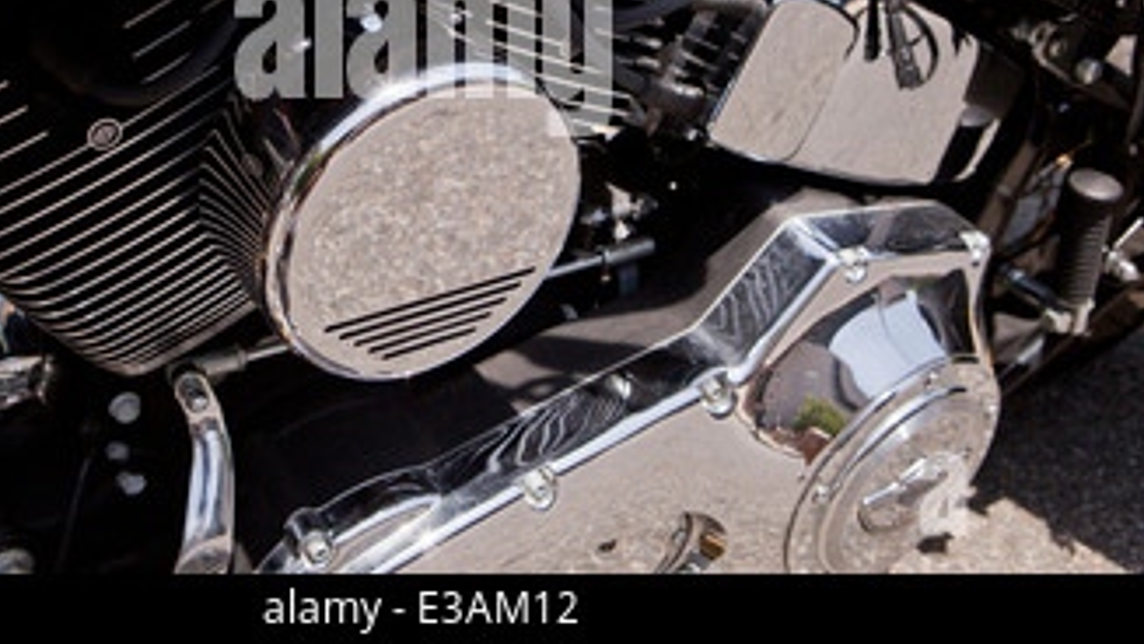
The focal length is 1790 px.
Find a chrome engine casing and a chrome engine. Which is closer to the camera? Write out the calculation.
Chrome engine casing: pixel (718, 421), depth ≈ 100.4 cm
Chrome engine: pixel (425, 225), depth ≈ 88.6 cm
Compare the depths: 88.6 < 100.4
Answer: chrome engine
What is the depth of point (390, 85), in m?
0.853
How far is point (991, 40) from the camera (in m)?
1.104
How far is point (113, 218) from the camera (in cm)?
88.9
